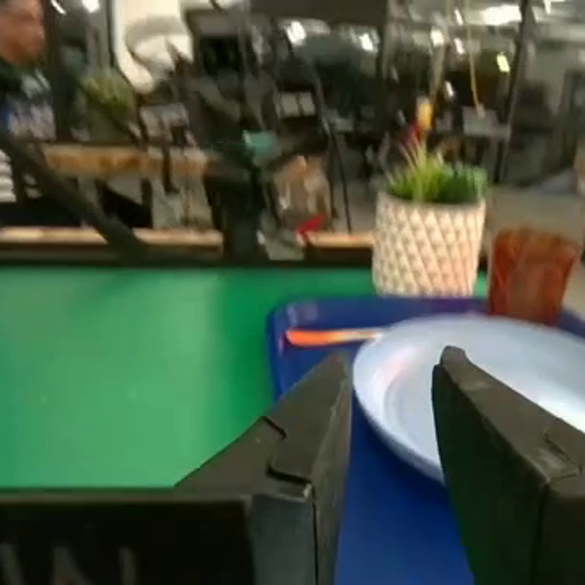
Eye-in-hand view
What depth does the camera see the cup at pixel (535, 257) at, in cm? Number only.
50.2
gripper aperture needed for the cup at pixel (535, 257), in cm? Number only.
7.6
